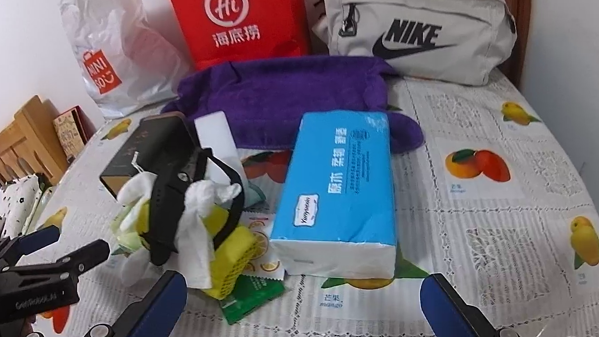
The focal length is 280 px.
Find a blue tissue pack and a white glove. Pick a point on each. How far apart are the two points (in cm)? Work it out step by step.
Blue tissue pack: at (338, 194), depth ≈ 20.0 cm
White glove: at (200, 230), depth ≈ 20.5 cm
Difference across the image ≈ 10.9 cm
Depth difference = 20.5 - 20.0 = 0.5 cm
Distance = √(difference across the image² + depth difference²) = √(10.9² + 0.5²) = 10.9 cm
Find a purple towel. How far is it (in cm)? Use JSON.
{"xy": [288, 99], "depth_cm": 41.1}
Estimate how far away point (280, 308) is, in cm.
20.7
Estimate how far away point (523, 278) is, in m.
0.178
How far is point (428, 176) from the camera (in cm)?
27.2
